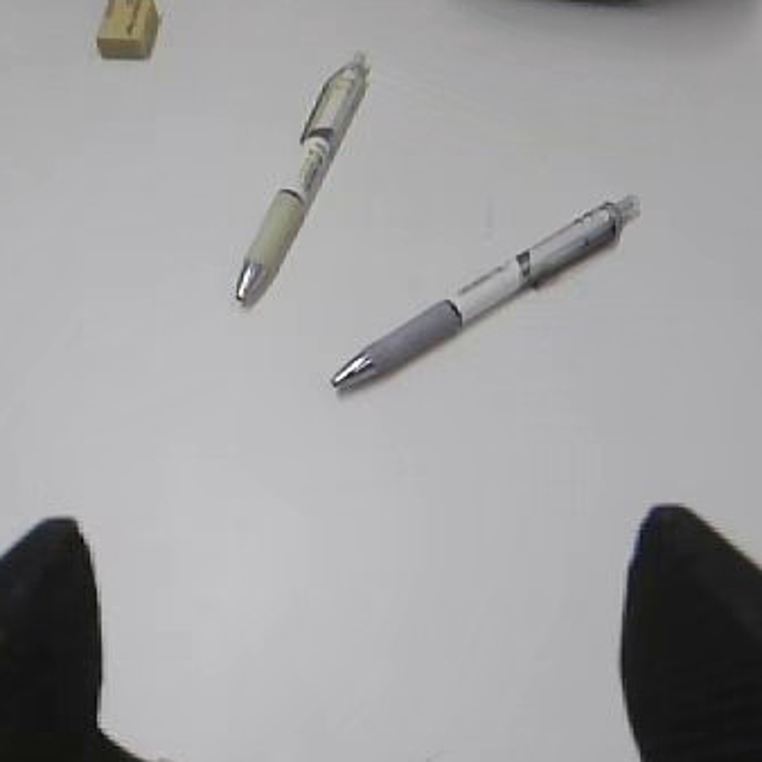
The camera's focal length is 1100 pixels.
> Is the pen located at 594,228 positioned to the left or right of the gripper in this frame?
right
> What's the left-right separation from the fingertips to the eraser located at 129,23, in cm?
left by 9.7
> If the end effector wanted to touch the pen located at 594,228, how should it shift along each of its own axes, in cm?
right by 9.3; down by 5.3; forward by 30.2
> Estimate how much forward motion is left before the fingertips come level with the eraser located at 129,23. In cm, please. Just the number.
41.9
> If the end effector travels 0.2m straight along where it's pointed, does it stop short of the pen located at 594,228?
yes
